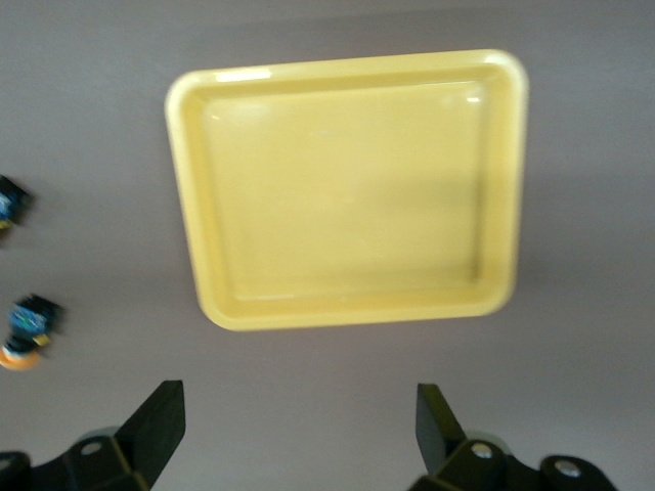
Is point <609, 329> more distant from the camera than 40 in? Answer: No.
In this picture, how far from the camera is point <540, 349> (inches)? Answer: About 18.6 in.
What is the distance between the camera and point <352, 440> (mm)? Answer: About 514 mm.
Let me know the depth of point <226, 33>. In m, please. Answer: About 0.377 m.
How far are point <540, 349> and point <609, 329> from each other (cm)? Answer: About 8.2 cm.
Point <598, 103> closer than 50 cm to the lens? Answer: Yes.
